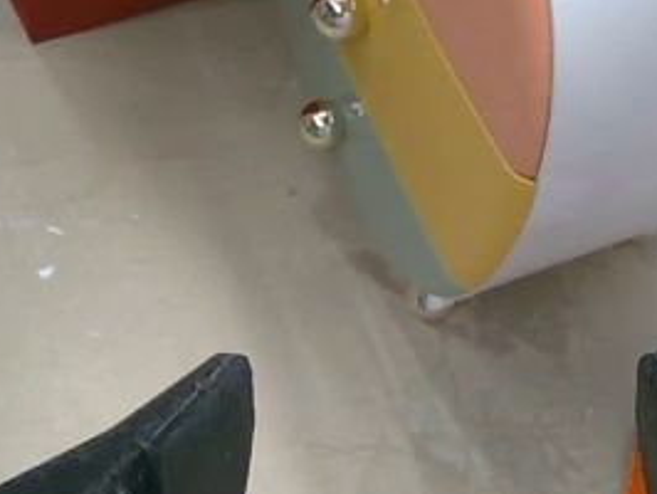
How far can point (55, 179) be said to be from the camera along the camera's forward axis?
1.599 ft

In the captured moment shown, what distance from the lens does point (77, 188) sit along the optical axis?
19.14 inches

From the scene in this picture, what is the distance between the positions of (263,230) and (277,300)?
0.124ft

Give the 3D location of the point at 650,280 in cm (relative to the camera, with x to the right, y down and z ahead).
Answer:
(16.9, 1.7, 49.3)

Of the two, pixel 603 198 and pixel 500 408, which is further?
pixel 500 408

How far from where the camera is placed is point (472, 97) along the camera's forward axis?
0.315 metres

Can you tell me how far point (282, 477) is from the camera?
42.8 centimetres

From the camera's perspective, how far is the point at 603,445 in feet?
1.470

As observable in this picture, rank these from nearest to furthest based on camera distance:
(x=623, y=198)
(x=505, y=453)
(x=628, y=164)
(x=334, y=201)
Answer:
(x=628, y=164) < (x=623, y=198) < (x=505, y=453) < (x=334, y=201)

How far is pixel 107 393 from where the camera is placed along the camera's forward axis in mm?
440

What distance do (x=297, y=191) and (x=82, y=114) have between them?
4.49 inches

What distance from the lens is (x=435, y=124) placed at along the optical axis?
0.346m

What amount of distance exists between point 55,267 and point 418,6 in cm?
22.4

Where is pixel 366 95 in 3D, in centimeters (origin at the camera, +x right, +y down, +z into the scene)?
(1.6, -6.1, 39.6)

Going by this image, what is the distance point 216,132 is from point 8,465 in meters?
0.190

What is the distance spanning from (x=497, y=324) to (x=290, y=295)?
0.335 feet

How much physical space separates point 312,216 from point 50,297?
12.8 centimetres

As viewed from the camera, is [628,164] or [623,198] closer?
[628,164]

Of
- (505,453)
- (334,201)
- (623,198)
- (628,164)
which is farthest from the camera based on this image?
(334,201)

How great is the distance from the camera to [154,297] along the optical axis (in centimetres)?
46.3

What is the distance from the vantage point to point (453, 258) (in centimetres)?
36.7

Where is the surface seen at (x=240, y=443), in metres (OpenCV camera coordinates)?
(-0.012, 0.028, 0.142)
